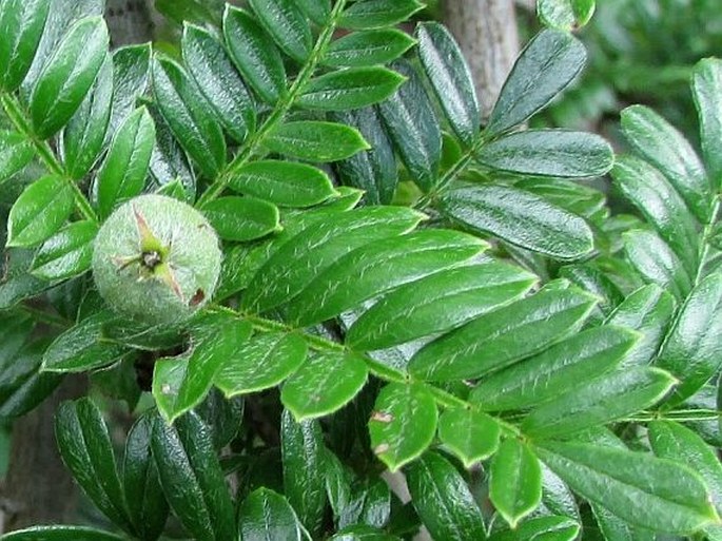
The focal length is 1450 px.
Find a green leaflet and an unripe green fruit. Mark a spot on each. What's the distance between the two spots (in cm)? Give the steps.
Green leaflet: at (381, 271), depth ≈ 22.3 cm
Unripe green fruit: at (156, 259), depth ≈ 21.5 cm
Gap in the image plane ≈ 3.3 cm
Depth gap = 22.3 - 21.5 = 0.8 cm
Straight-line distance = sqrt(gap in the image plane^2 + depth gap^2) = sqrt(3.3^2 + 0.8^2) = 3.4 cm
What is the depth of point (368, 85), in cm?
26.1
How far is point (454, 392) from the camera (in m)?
0.23
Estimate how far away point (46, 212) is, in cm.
23.3
